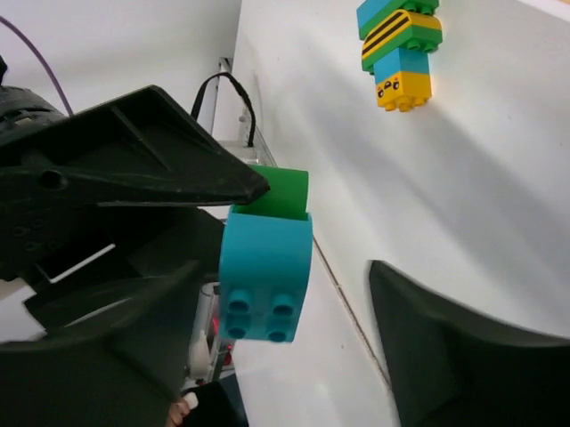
[request] Can you see whether the surface at 488,17 or the surface at 505,327 is farther from the camera?
[reply] Farther: the surface at 488,17
[request] What's the camera's distance to the surface at 262,322?
[reply] Approximately 133 mm.
[request] is the surface at 292,16 more distant from the lens than the surface at 92,272
Return a boolean.
[reply] true
[request] please estimate depth for the surface at 465,327
[reply] 77 mm, roughly.
[request] Find the distance between the surface at 443,390 and the camera.
[reply] It's about 80 mm away.
